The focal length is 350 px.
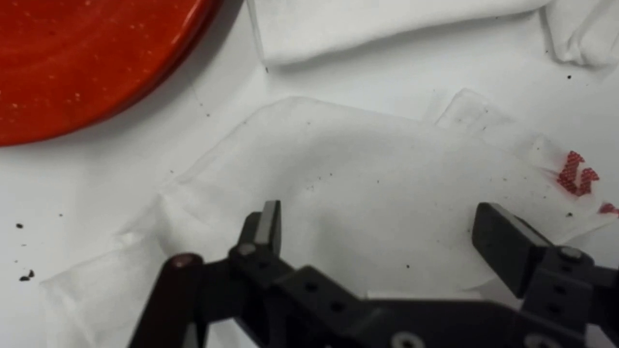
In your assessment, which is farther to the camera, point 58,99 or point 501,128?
point 501,128

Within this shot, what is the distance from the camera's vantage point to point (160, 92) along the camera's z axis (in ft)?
0.638

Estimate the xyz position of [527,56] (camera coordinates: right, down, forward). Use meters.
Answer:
(0.115, -0.062, 0.187)

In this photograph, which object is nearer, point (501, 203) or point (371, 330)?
point (371, 330)

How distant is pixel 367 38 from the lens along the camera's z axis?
0.173m

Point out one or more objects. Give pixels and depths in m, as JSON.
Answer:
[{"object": "red plate", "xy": [81, 62], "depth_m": 0.169}]

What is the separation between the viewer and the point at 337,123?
189mm

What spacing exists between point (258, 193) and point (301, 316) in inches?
4.59

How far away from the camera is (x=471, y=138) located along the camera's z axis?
18.2 cm

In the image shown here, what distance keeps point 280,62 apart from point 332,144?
1.98 inches

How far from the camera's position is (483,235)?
15.3 cm

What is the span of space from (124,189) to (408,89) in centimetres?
17.3

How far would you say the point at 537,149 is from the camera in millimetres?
186

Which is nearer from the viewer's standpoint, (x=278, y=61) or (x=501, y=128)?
(x=278, y=61)

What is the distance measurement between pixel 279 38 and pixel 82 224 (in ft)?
0.535

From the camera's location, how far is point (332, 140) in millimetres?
190

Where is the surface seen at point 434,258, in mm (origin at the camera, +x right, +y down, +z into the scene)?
(64, 43, 183)

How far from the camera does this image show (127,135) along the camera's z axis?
0.201 m
